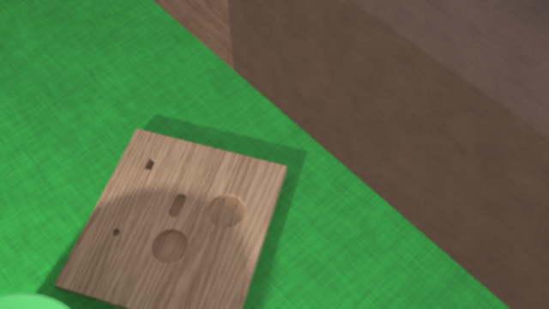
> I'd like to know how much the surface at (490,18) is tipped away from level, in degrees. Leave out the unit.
90
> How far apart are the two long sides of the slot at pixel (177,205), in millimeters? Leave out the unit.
13
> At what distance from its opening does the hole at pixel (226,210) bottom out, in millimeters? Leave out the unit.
7
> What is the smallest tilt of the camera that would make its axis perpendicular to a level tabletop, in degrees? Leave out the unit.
33
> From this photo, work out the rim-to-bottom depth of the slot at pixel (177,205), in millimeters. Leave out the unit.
8
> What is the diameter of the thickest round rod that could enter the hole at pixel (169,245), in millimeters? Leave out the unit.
38
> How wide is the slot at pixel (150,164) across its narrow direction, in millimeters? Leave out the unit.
8
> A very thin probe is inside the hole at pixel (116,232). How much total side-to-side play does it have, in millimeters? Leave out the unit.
8
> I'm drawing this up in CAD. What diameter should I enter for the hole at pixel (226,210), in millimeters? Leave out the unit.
41
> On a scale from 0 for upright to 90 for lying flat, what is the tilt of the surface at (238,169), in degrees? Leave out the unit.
90
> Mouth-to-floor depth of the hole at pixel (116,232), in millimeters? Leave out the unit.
5
